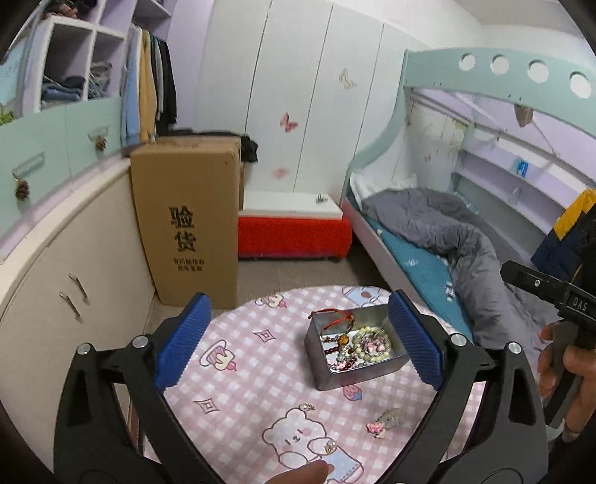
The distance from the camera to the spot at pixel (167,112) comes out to 1.0 m.
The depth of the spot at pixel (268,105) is 1.3 m.
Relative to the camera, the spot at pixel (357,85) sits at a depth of 1.3 m.
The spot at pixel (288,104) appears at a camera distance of 1.3 m.
